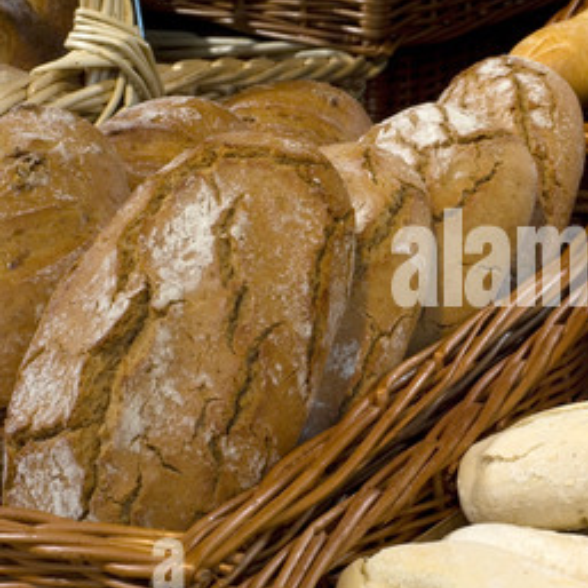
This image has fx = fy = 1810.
Estimate the real-world distance between the round bread loaf at column 374, row 277 and point column 534, row 344. Use millimetres. Answer in JSON.
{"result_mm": 106}

Is the round bread loaf at column 374, row 277 more distant from the camera than 600 mm? Answer in JSON.
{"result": true}

In this picture, how far from the camera is point column 447, row 561? Use millimetres. Answer in JSON.
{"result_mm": 895}

How far does point column 28, row 419 lie from the point of view of this shot? Use millimetres. Answer in JSON.
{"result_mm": 920}

I want the one farther from the camera, point column 406, row 24 or point column 534, row 344. Answer in JSON.
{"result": "point column 406, row 24"}

